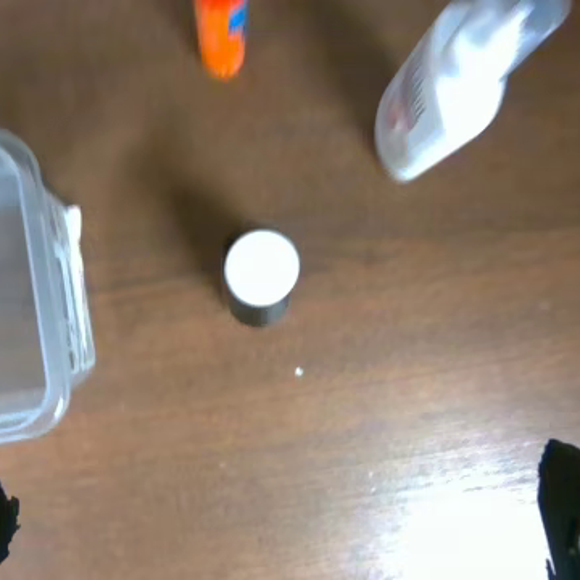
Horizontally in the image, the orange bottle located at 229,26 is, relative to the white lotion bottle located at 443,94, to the left.
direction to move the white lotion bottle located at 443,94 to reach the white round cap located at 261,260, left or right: left
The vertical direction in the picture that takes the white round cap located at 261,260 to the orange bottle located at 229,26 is up.
